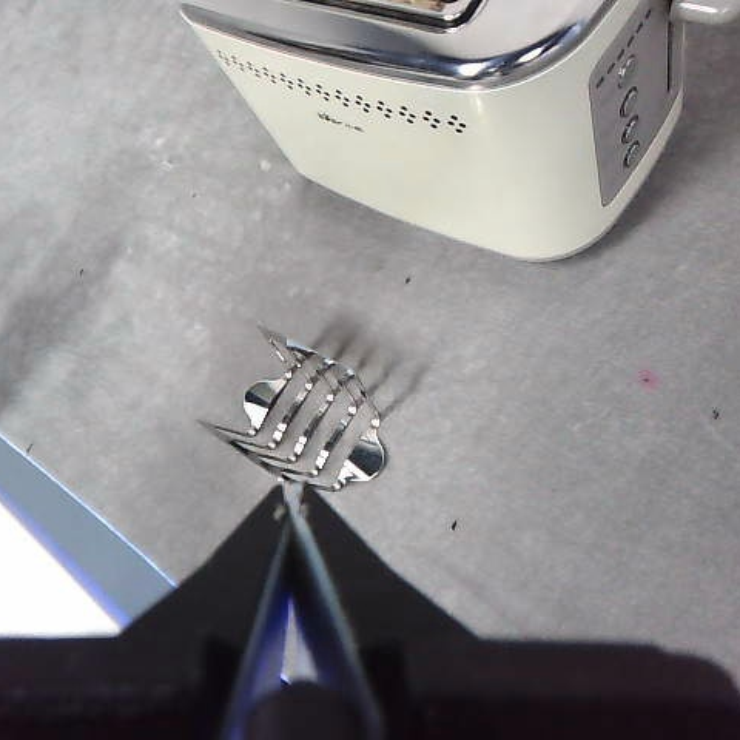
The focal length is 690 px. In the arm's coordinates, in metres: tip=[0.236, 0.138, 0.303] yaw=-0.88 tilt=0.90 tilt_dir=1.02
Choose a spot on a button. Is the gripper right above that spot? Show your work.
Button: pixel (628, 104)
Spot straight below the gripper: (502, 654)
Error right in the image ≈ 0.101 m
Error up in the image ≈ 0.229 m
Image right, in the arm's axes = (cos(yaw), sin(yaw)) = (cos(-0.88), sin(-0.88)) = (0.637, -0.771)
Image up, in the arm's axes = (-sin(yaw), cos(yaw)) = (0.771, 0.637)
Move = error right × image right + error up × image up = 0.101 × (0.637, -0.771) + 0.229 × (0.771, 0.637) = (0.241, 0.068) m
Goal = tip + move = (0.236, 0.138) + (0.241, 0.068) = (0.477, 0.206) m
Length of the move = √(0.241² + 0.068²) = 0.250 m
Lined up (within 0.02 m)? 0.250 ≥ 0.02, so no
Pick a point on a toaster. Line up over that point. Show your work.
Toaster: pixel (501, 124)
Spot straight below the gripper: (502, 654)
Error right in the image ≈ 0.044 m
Error up in the image ≈ 0.202 m
Image right, in the arm's axes = (cos(yaw), sin(yaw)) = (cos(-0.88), sin(-0.88)) = (0.637, -0.771)
Image up, in the arm's axes = (-sin(yaw), cos(yaw)) = (0.771, 0.637)
Move = error right × image right + error up × image up = 0.044 × (0.637, -0.771) + 0.202 × (0.771, 0.637) = (0.184, 0.095) m
Goal = tip + move = (0.236, 0.138) + (0.184, 0.095) = (0.420, 0.233) m
Length of the move = √(0.184² + 0.095²) = 0.207 m
Lined up already (within 0.02 m)? 0.207 ≥ 0.02, so no
